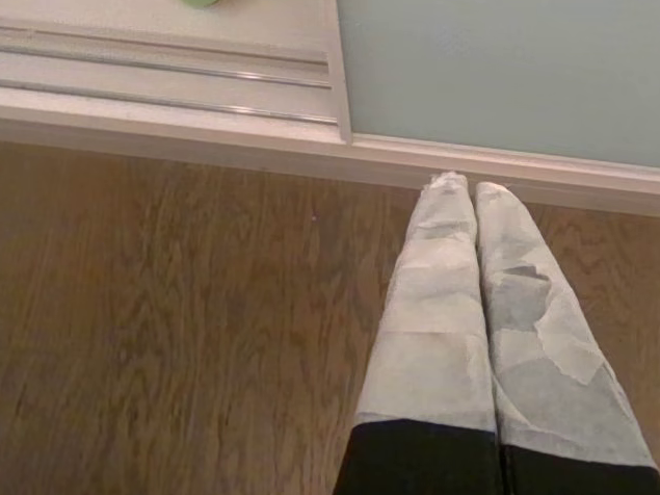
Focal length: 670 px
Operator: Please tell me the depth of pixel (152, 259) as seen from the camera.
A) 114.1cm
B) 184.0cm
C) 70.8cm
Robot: C
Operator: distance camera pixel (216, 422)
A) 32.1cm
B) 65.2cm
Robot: B
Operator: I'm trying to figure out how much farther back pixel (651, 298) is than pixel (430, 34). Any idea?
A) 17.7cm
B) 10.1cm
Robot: A
